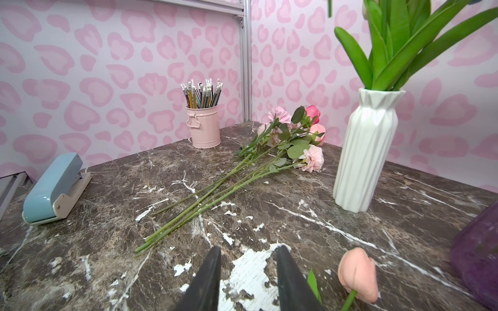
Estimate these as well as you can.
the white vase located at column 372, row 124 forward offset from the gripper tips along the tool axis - 166 mm.
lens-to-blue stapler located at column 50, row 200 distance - 281 mm.
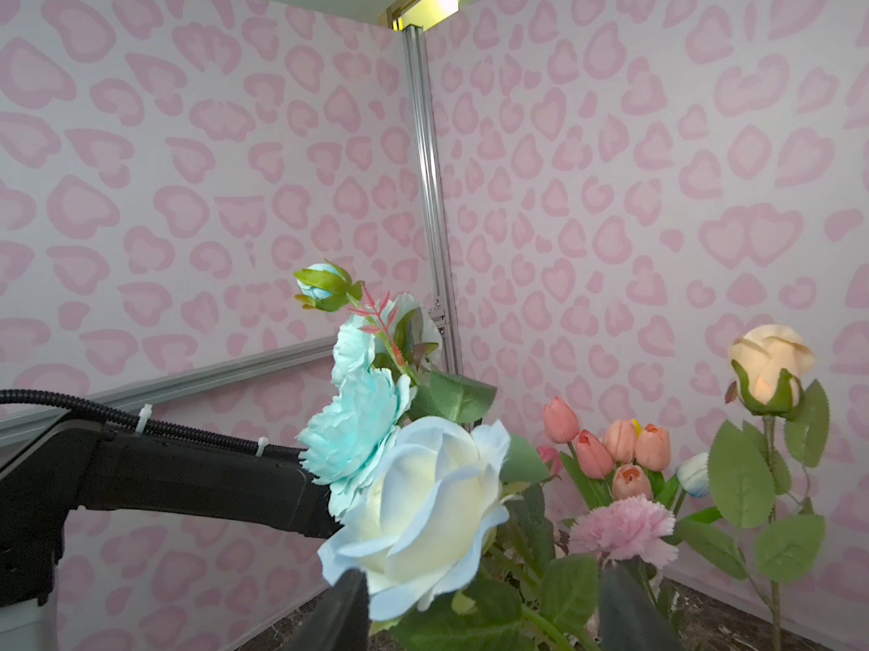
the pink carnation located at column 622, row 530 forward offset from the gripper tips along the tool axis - 144 mm.
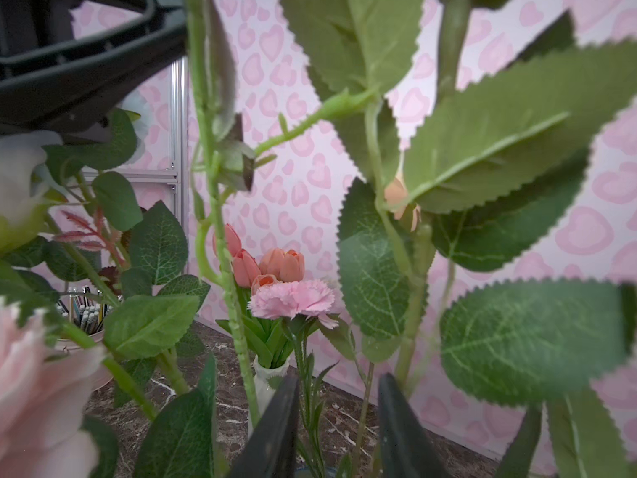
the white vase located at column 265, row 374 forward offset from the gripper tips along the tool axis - 203 mm.
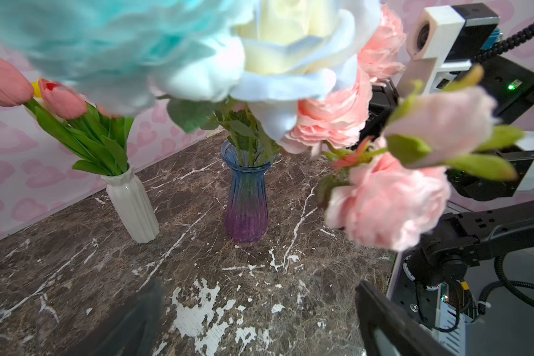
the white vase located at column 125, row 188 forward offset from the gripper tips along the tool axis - 252 mm.
